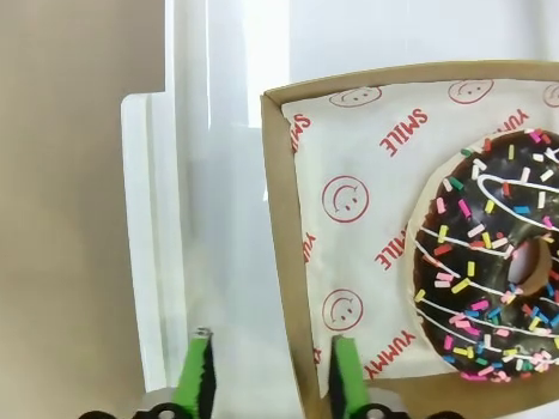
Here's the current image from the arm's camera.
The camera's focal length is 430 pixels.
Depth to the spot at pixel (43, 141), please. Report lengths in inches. 6.7 in
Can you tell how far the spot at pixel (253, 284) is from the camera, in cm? 16.7 cm
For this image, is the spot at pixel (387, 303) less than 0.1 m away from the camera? no
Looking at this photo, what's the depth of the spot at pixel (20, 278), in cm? 18.1 cm
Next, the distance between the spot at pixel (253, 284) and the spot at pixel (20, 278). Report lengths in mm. 115 mm
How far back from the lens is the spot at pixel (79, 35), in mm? 162 mm
